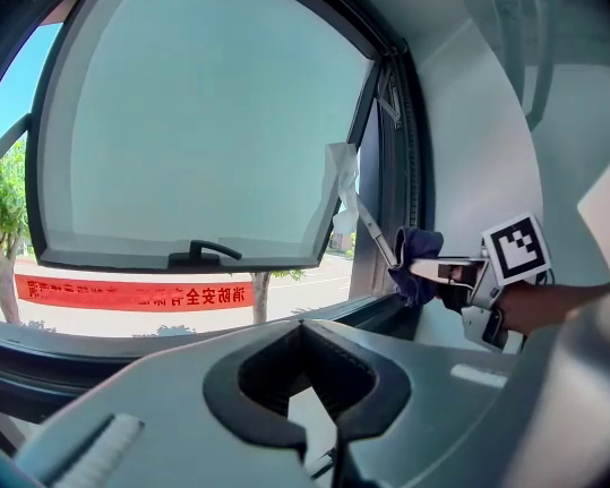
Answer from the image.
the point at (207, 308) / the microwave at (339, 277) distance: not in this picture
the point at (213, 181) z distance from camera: 34.2 centimeters
